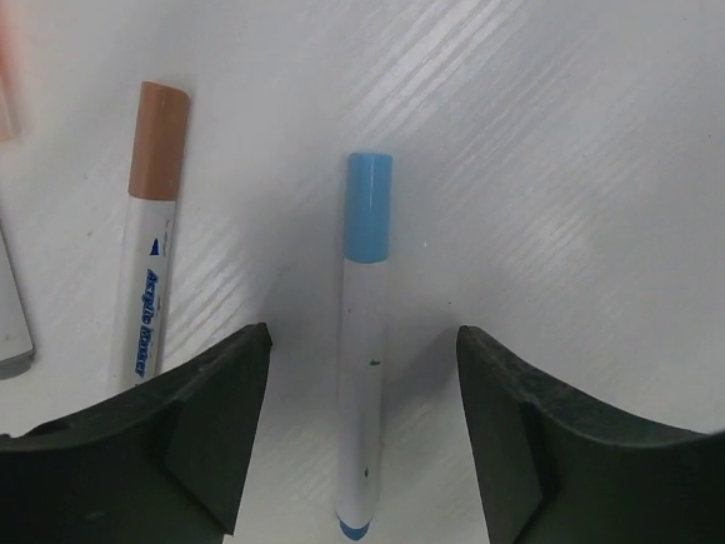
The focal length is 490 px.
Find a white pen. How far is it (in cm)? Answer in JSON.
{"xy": [361, 348], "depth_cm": 15.0}
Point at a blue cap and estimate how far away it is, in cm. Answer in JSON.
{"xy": [368, 169], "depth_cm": 13.5}
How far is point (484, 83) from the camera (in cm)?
13.7
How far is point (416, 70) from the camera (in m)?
0.135
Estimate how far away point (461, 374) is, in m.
0.140
